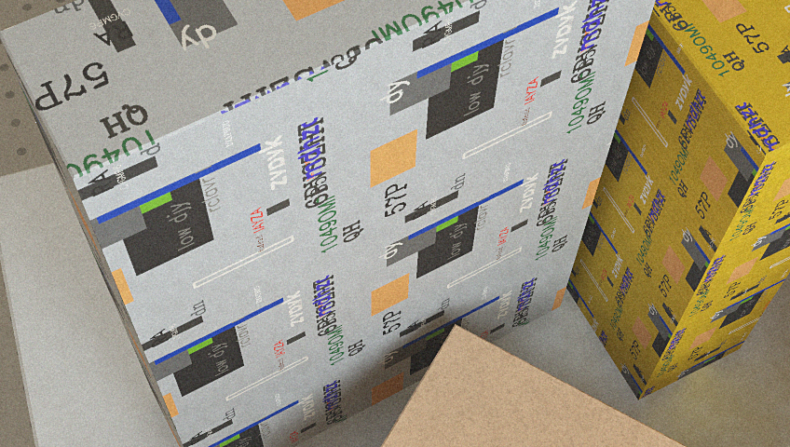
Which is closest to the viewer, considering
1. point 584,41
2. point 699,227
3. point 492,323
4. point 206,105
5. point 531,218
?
point 206,105

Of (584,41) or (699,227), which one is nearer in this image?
(584,41)

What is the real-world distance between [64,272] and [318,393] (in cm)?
17.2

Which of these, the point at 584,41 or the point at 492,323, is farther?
the point at 492,323

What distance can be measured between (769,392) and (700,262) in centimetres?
16.1

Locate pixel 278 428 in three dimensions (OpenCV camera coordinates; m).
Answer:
(-0.054, 0.096, 0.574)

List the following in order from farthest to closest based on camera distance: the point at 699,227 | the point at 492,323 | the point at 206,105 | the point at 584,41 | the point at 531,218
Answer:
1. the point at 492,323
2. the point at 531,218
3. the point at 699,227
4. the point at 584,41
5. the point at 206,105

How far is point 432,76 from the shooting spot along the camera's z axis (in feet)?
1.284

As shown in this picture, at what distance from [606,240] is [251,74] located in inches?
10.52

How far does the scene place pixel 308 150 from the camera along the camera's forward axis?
38.8 cm

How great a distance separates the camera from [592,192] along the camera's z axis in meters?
0.541

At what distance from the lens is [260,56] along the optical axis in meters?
0.357

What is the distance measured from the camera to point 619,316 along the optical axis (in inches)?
23.53

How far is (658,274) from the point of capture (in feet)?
1.764

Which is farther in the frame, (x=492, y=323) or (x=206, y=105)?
(x=492, y=323)

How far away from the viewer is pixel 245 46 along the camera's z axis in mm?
359

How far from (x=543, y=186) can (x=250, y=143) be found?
175 millimetres

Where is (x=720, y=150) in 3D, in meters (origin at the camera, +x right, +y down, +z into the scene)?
(0.117, -0.026, 0.445)

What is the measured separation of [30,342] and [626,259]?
0.996ft

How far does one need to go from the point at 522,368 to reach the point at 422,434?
53 millimetres

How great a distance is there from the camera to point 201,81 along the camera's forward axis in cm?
35.2

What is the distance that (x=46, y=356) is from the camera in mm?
629

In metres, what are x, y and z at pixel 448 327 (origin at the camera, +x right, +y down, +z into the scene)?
(0.025, 0.049, 0.583)
